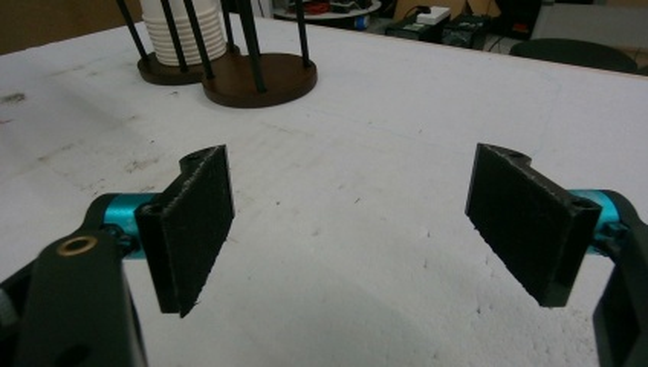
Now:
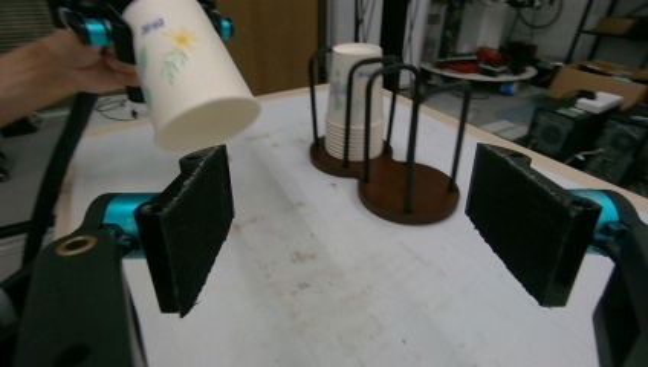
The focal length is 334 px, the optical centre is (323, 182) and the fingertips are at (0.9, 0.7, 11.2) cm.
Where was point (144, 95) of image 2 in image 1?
out of view
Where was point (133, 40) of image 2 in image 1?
out of view
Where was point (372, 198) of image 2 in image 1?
[220, 90]
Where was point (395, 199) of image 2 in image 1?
[245, 85]
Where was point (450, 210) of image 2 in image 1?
[308, 81]
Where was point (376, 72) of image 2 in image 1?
out of view
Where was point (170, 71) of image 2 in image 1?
out of view
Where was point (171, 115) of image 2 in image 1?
out of view
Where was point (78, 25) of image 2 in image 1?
out of view
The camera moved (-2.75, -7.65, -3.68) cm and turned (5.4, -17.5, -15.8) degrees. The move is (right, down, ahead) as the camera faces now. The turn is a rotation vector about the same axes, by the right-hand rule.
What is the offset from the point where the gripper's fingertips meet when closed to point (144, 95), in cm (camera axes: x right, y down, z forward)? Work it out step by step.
Match in image 1: out of view, so can't triangulate
Estimated depth ≈ 19.9 cm
Right of the camera ≈ -10.8 cm
Down from the camera ≈ -5.3 cm
From the fingertips = (right, down, depth) − fingertips = (-10.8, -5.3, 19.9) − (0.9, 0.7, 11.2) = (-11.7, -6.0, 8.7) cm
Between the fingers? no
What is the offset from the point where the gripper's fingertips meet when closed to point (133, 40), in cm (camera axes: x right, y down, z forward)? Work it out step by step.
Match in image 1: out of view, so can't triangulate
Estimated depth ≈ 19.5 cm
Right of the camera ≈ -11.2 cm
Down from the camera ≈ -8.4 cm
From the fingertips = (right, down, depth) − fingertips = (-11.2, -8.4, 19.5) − (0.9, 0.7, 11.2) = (-12.1, -9.1, 8.3) cm
Between the fingers? no
